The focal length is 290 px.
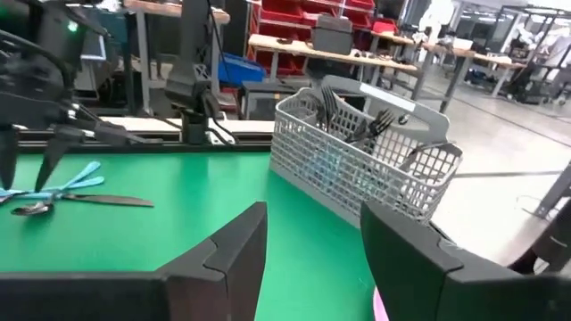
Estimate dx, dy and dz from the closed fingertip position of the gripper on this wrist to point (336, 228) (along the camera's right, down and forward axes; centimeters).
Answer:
(7.1, 9.0, 36.3)

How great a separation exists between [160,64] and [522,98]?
6.075 m

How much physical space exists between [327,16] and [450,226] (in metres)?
2.550

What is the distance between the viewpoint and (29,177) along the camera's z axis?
1.498ft

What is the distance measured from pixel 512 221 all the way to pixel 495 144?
185.5 centimetres

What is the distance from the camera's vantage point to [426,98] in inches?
146.50

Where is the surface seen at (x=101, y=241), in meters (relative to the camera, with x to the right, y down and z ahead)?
(-0.242, 0.103, 0.373)

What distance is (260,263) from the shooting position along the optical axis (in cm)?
9.2

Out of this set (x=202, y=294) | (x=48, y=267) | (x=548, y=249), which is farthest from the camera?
(x=548, y=249)

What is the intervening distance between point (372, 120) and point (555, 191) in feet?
8.298

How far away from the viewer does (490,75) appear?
5.680 meters

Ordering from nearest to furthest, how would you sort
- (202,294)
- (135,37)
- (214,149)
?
(202,294) → (214,149) → (135,37)

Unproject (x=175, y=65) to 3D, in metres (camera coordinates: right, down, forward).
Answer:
(-0.210, -0.183, 0.543)

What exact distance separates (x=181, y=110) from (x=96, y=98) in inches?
92.66

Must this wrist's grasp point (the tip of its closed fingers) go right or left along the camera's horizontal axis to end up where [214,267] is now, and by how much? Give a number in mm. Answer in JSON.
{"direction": "left", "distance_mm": 25}

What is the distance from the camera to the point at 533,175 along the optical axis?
291.9 centimetres

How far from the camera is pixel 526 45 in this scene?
471.8cm

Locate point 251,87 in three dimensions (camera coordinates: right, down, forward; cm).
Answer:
(-28.6, -59.9, 232.7)

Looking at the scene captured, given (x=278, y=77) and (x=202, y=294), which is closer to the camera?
(x=202, y=294)

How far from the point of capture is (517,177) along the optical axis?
2798 mm

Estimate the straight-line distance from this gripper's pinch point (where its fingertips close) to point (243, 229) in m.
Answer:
0.037

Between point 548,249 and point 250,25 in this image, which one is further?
point 250,25

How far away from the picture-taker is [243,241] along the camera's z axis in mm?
72

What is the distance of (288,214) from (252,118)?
197.9cm

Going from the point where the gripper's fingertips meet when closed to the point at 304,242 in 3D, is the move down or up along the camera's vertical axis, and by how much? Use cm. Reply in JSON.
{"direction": "down", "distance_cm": 10.2}

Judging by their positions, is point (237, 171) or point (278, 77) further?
point (278, 77)

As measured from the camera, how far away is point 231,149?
24.96 inches
